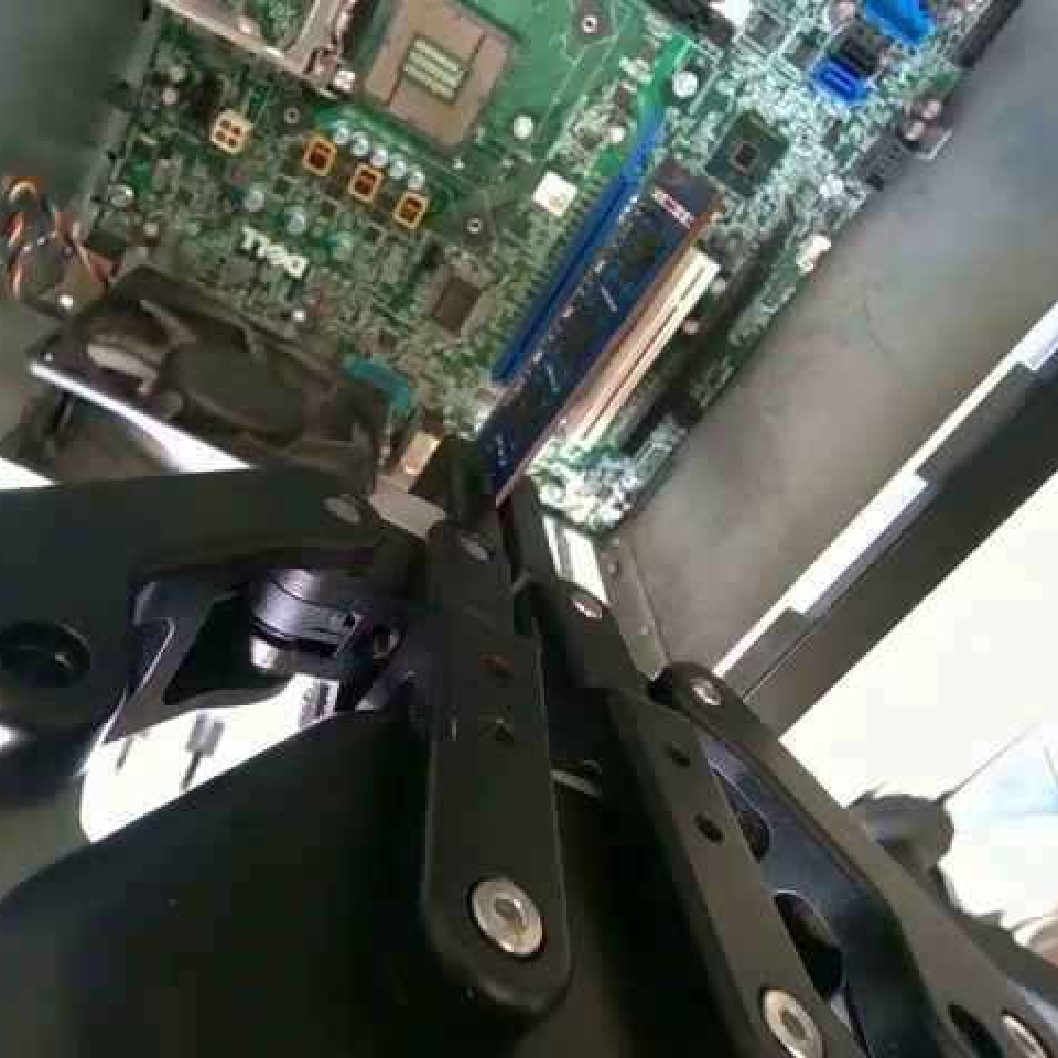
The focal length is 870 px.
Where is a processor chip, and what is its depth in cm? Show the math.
Location: (439, 60)
Opposite edges: (383, 39), (485, 97)
Size in the image = √((485 − 383)² + (97 − 39)²) = 117 px
Real size ≈ 3.9 cm
Depth = focal length × real size ÷ size in the image = 870 × 3.9 ÷ 117 = 29.0 cm
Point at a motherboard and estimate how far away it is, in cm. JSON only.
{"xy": [402, 181], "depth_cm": 31.5}
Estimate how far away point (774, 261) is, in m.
0.327
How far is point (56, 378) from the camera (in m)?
0.205
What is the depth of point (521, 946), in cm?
6.1
